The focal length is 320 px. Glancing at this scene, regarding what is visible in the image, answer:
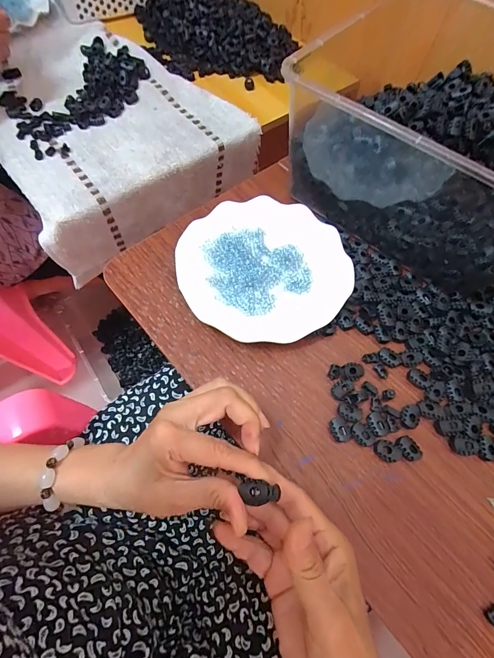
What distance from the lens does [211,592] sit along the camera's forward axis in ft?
1.18

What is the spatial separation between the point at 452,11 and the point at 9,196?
0.73 meters

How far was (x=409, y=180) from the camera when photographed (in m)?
0.39

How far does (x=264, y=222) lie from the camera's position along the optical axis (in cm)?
39.0

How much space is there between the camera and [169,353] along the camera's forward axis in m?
0.33

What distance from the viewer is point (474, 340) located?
329 mm

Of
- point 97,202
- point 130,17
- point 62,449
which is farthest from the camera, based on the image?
point 130,17

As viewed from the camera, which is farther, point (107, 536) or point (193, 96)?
point (193, 96)

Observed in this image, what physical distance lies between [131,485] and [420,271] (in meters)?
0.36

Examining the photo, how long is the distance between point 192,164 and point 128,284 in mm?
246

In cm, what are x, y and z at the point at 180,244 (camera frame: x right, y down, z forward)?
(-7.3, -9.3, 35.6)

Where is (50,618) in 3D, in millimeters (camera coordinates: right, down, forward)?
(-156, 230, 257)

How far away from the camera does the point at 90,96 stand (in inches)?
19.82

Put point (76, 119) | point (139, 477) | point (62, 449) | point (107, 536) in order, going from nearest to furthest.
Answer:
point (139, 477) → point (62, 449) → point (107, 536) → point (76, 119)

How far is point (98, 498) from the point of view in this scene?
25.1 cm

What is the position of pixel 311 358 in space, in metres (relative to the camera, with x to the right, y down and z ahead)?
(0.066, 0.031, 0.336)

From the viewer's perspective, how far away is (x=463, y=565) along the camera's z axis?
263mm

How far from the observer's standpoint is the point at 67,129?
0.49m

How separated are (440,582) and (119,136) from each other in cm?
65.5

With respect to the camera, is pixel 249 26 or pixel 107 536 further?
pixel 249 26

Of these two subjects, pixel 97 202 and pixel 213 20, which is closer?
pixel 97 202

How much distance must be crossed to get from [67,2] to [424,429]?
0.97 m

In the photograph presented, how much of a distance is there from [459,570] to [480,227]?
1.098ft
